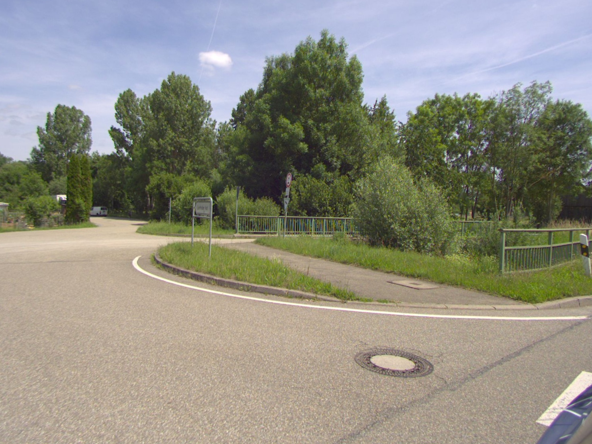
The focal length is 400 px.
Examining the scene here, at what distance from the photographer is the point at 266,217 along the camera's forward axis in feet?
76.7

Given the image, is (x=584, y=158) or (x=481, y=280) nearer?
(x=481, y=280)

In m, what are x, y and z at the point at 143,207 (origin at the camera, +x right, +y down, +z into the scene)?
(-29.76, -2.62, 75.34)

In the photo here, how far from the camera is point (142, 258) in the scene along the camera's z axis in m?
10.8

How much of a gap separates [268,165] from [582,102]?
31.5 m

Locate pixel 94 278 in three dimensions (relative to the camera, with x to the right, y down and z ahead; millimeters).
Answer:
(-4093, 1102, 7777)

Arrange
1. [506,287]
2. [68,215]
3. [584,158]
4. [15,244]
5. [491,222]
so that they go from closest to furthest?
[506,287]
[15,244]
[491,222]
[68,215]
[584,158]

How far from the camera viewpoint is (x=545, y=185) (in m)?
42.7

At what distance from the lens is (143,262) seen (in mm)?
9976

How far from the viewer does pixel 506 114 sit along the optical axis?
3433 cm

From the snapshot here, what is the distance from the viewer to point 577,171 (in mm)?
38992

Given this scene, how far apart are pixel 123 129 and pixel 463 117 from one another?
189 feet

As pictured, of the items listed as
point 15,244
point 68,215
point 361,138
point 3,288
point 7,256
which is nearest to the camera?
point 3,288

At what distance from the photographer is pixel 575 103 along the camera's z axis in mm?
39504

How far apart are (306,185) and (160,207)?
26.4 m

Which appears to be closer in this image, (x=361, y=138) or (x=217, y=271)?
(x=217, y=271)

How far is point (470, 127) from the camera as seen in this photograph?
36394 mm

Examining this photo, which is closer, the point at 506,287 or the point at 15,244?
the point at 506,287

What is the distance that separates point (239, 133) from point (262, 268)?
84.1 feet

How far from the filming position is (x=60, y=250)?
472 inches

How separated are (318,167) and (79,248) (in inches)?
677

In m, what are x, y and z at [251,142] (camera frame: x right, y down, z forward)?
(-3.62, -6.13, 31.71)

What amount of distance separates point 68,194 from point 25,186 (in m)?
30.7
